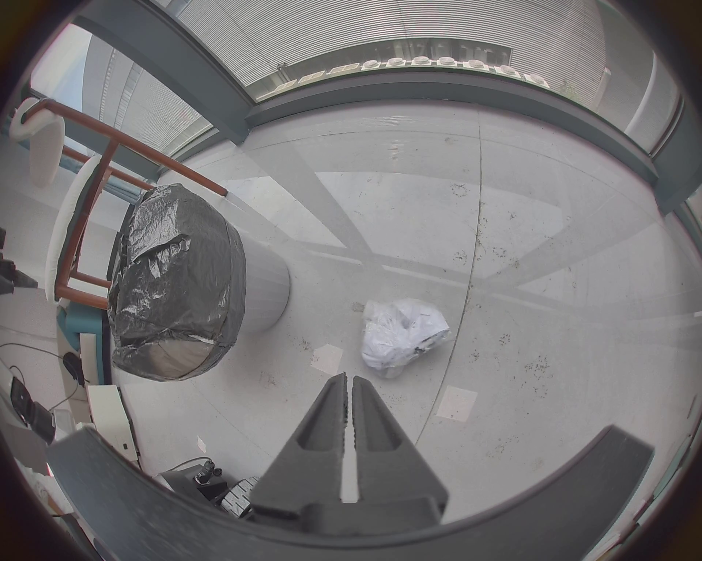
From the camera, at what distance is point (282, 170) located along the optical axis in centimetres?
44.6

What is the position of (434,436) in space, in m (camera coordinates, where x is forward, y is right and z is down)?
(0.234, 0.134, 0.246)

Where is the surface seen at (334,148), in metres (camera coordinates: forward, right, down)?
(0.399, -0.039, -0.321)

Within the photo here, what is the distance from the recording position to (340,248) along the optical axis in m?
0.35

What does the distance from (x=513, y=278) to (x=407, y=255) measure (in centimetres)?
17.4

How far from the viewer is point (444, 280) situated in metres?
0.28

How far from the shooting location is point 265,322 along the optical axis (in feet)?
1.06

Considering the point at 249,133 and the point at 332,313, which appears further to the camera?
the point at 249,133

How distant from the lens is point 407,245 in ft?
1.00

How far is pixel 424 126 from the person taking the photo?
328mm

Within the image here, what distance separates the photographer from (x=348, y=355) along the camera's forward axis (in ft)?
1.00

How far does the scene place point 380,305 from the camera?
0.30 metres

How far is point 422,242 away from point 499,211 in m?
0.15

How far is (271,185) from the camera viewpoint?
0.45m

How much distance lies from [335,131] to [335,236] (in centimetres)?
30.7

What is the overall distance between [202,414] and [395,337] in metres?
0.65

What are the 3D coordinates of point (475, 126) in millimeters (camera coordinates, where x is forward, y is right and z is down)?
(287, 268, -332)

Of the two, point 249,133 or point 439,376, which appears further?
point 249,133

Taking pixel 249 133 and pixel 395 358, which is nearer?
pixel 395 358

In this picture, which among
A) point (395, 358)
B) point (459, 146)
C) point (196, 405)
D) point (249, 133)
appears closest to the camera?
point (395, 358)

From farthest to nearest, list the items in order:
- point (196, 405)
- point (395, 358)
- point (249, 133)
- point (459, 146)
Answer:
point (249, 133), point (196, 405), point (459, 146), point (395, 358)

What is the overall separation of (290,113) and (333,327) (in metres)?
0.68

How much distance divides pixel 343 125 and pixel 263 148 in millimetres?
287
